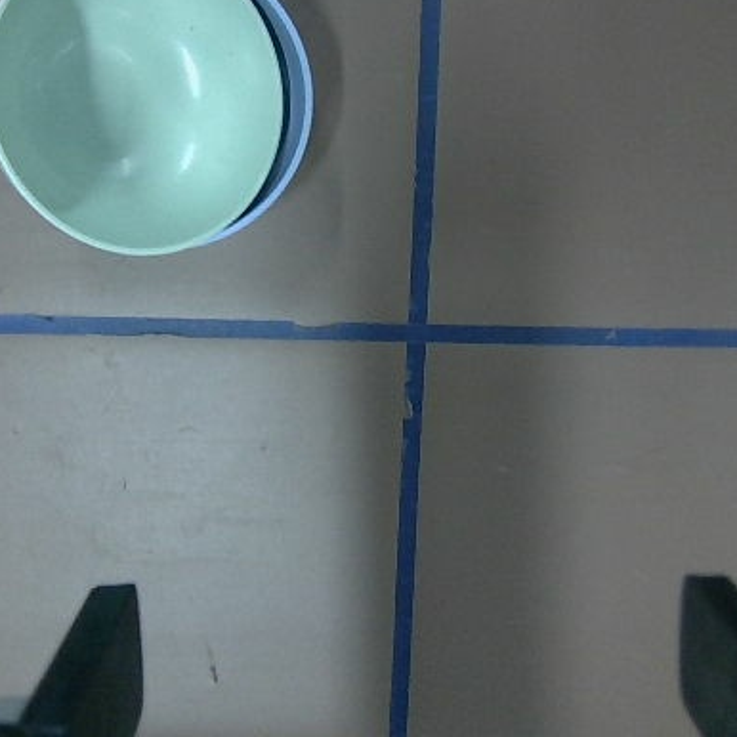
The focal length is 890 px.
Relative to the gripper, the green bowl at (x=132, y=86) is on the left.
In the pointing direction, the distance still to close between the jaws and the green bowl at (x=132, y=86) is 28.6 cm.
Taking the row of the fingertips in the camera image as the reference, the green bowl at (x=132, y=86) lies above it.
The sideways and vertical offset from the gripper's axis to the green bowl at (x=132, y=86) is 11.4 cm to the left and 12.1 cm up.
